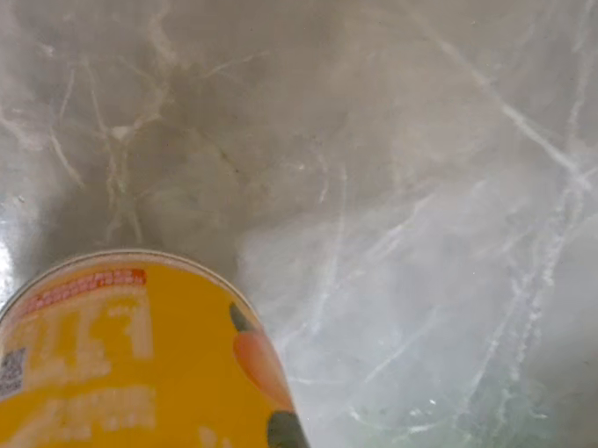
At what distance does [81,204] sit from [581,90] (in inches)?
4.69

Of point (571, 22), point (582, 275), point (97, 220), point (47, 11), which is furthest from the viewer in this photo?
point (582, 275)

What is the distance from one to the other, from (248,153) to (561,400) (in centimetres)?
12.3

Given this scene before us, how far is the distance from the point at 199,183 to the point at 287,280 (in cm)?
3.5

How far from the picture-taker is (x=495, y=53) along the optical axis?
0.153 meters

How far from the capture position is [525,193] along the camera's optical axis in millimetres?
171

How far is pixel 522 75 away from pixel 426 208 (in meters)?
0.034

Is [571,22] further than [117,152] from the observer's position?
Yes

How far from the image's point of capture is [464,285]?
177 mm

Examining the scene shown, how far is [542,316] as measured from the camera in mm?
189

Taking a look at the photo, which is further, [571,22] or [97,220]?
[571,22]

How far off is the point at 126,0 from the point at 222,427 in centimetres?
8.4

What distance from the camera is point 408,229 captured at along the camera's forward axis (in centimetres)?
16.5

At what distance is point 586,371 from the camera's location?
0.202 m

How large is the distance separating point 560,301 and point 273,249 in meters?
0.083

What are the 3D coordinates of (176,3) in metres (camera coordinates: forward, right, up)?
(0.124, -0.026, 0.044)

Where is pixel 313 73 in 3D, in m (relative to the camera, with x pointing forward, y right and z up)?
(0.141, 0.002, 0.031)

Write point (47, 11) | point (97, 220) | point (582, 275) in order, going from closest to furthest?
point (47, 11), point (97, 220), point (582, 275)

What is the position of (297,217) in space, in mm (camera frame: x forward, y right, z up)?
(153, -2, 1)

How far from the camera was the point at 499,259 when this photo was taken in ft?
0.580

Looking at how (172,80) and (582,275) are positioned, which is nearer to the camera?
(172,80)

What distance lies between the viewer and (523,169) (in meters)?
0.168

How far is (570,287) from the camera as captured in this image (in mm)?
188
